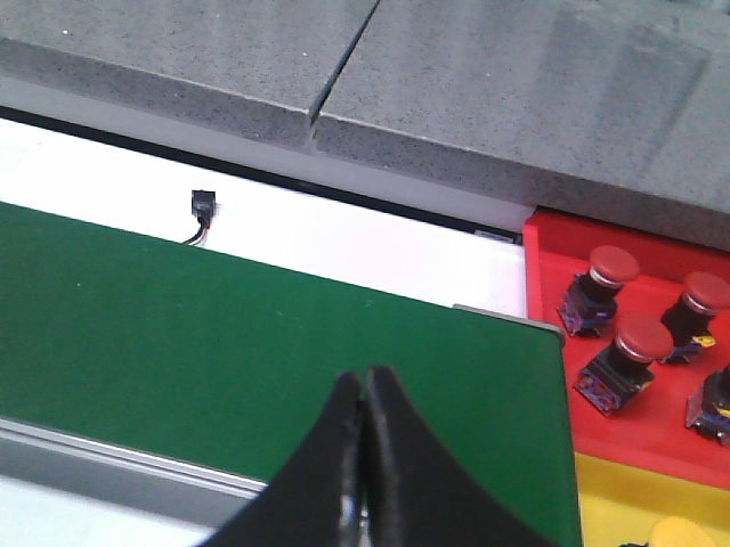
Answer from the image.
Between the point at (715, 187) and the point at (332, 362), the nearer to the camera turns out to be the point at (332, 362).
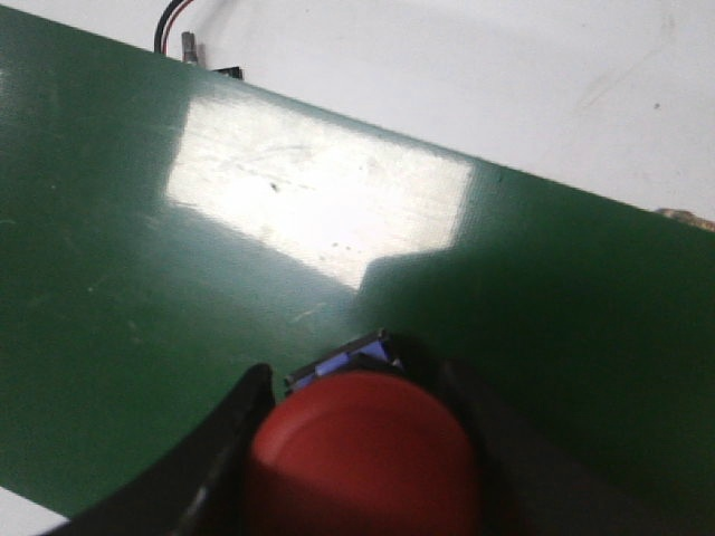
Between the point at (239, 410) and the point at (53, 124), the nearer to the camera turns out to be the point at (239, 410).
